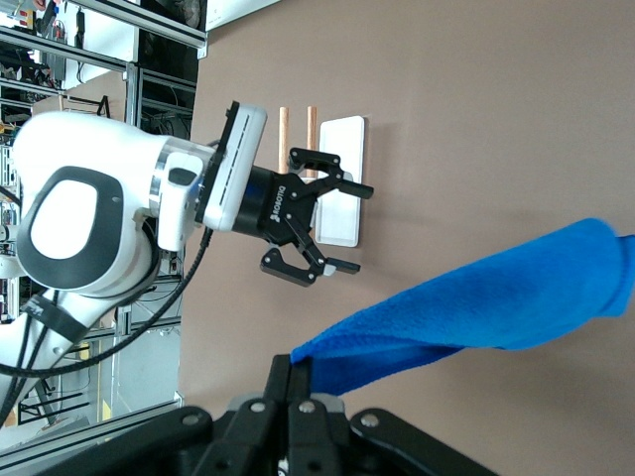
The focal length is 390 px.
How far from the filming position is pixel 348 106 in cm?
74.2

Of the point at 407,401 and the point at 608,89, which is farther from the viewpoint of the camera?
the point at 407,401

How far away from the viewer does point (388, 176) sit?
2.219 feet

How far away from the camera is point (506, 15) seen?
53.0cm

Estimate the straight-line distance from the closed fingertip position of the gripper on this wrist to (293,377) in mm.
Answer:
26

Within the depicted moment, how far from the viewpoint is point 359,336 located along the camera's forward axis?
15.9cm

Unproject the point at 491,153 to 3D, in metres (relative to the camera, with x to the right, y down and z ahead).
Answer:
(0.246, -0.124, 0.548)

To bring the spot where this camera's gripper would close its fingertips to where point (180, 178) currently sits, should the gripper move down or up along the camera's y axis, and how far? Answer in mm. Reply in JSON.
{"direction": "up", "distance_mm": 118}

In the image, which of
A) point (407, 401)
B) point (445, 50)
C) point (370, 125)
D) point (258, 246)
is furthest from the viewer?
point (258, 246)

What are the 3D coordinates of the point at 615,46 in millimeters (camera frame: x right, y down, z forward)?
(344, -226, 444)

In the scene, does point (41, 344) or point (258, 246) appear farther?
point (258, 246)

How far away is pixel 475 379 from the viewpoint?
0.57 m

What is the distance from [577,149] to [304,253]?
36.4 centimetres

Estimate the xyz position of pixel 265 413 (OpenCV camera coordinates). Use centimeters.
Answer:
(-1.6, 5.2, 11.5)

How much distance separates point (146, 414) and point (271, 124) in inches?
37.07

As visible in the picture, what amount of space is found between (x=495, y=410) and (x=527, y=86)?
0.45m

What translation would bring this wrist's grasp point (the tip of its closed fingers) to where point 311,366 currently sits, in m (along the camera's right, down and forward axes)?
(0.007, -0.010, -0.013)

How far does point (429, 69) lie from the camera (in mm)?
617

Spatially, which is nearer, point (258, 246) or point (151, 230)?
point (151, 230)

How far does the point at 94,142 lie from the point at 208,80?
2.859 ft

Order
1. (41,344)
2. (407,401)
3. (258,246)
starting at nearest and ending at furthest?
(41,344) < (407,401) < (258,246)

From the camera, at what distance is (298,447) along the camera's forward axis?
0.09 meters

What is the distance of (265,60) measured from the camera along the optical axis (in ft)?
3.05

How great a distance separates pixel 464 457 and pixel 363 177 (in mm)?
645

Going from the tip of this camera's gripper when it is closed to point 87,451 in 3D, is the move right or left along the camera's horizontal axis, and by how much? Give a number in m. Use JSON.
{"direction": "left", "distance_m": 0.048}

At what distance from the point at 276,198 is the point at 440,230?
0.31 metres

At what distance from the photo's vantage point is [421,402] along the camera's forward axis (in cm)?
63.3
